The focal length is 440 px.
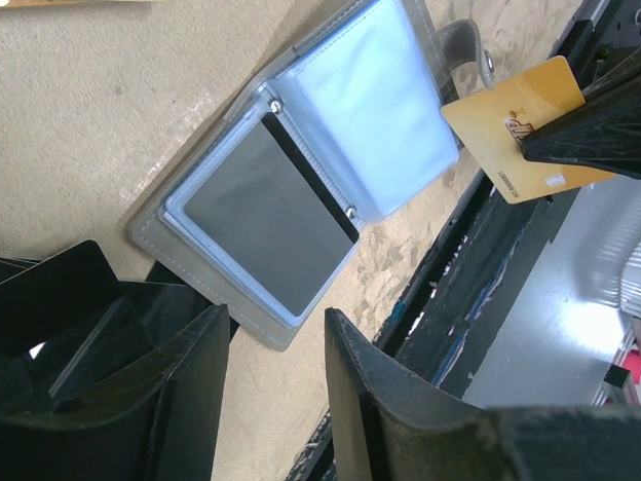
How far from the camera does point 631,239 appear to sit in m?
0.586

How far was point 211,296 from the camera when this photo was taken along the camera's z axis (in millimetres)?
190

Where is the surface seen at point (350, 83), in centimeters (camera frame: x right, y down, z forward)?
(1.3, -6.7, 18.9)

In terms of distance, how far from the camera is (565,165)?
22.7 centimetres

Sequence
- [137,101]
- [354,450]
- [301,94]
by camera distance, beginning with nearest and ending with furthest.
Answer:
[354,450] → [137,101] → [301,94]

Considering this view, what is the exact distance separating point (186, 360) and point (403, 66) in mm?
157

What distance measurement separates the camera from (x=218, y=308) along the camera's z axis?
13.5 cm

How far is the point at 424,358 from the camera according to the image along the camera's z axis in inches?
12.64

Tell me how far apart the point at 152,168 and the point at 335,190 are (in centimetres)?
8.6

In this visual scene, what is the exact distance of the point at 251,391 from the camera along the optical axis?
22.3 centimetres

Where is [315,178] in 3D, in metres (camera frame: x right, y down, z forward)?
(-0.002, -0.028, 0.200)

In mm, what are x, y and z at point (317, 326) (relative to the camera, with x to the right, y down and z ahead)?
(-2, 47, 245)

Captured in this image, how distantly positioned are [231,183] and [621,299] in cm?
63.8

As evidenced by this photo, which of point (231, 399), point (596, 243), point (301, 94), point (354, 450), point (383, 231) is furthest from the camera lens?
point (596, 243)

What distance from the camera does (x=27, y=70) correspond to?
0.129 metres

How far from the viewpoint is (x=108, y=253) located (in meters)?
0.159

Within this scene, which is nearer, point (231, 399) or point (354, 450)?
point (354, 450)

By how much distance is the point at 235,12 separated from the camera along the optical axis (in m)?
0.169

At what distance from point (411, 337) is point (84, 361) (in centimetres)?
21.3

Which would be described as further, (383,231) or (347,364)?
(383,231)

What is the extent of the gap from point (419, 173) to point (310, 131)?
0.215 ft

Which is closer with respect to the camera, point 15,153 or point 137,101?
point 15,153

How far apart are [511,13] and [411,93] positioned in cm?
15.2
